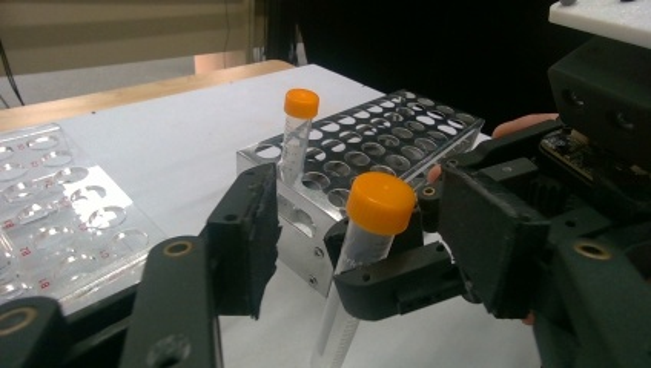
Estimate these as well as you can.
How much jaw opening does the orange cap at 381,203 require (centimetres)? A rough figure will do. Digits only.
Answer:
2
